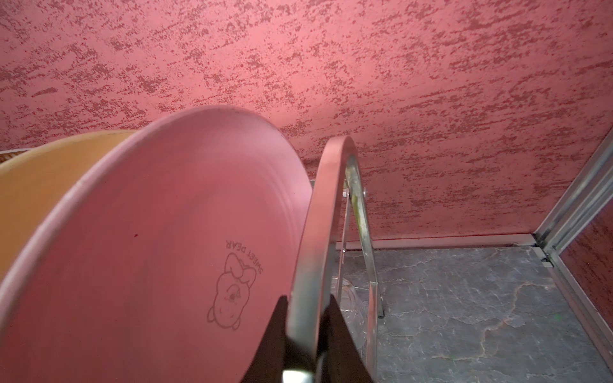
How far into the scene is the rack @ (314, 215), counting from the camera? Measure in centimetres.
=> 9.1
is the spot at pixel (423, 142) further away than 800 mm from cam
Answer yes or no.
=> no
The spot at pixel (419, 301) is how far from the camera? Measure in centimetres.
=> 41.7
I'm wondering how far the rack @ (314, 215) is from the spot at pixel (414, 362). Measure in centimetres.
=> 42.1
